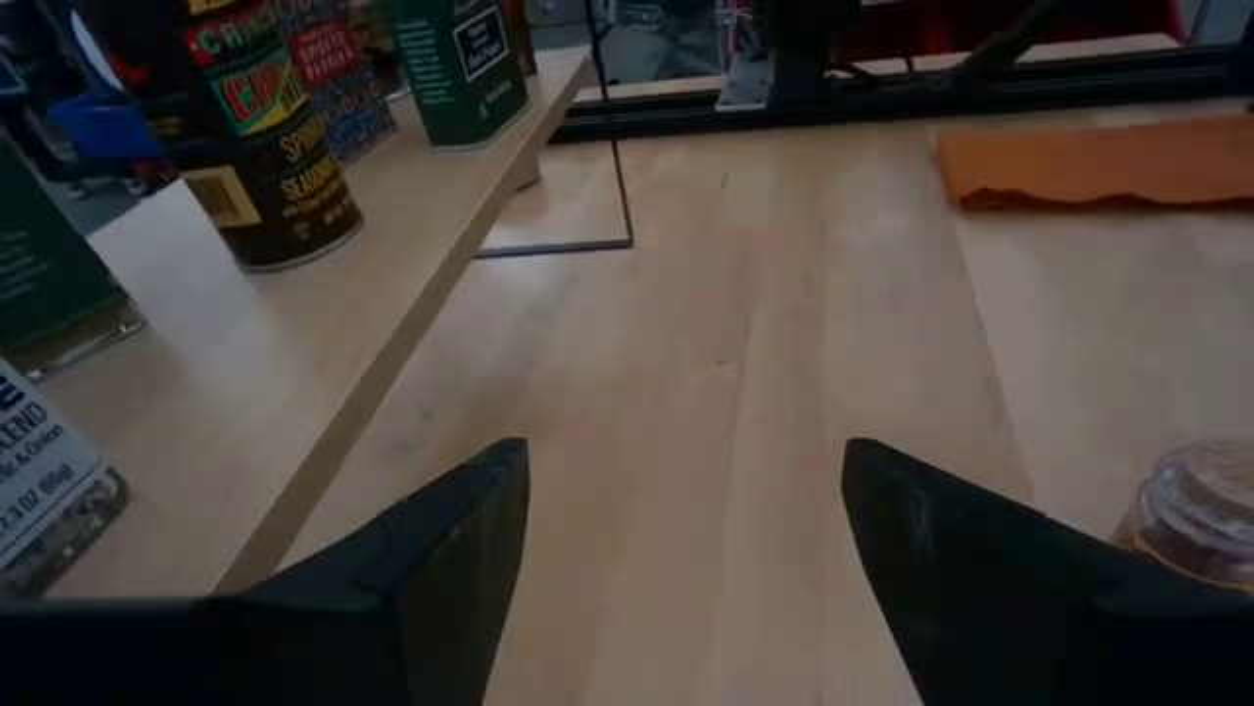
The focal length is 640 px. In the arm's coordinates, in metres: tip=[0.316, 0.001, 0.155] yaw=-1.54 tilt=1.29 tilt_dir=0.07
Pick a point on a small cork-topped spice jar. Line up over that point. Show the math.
Small cork-topped spice jar: at (1186, 526)
Where the gripper would land: below the image
Error right in the image ≈ 0.162 m
Error up in the image ≈ 0.059 m
Image right, in the arm's axes = (cos(yaw), sin(yaw)) = (cos(-1.54), sin(-1.54)) = (0.031, -1.000)
Image up, in the arm's axes = (-sin(yaw), cos(yaw)) = (1.000, 0.031)
Move = error right × image right + error up × image up = 0.162 × (0.031, -1.000) + 0.059 × (1.000, 0.031) = (0.064, -0.160) m
Goal = tip + move = (0.316, 0.001) + (0.064, -0.160) = (0.380, -0.159) m
Distance to move = √(0.064² + (-0.160)²) = 0.172 m
Lined up before the move (within 0.02 m)? 0.172 ≥ 0.02, so no
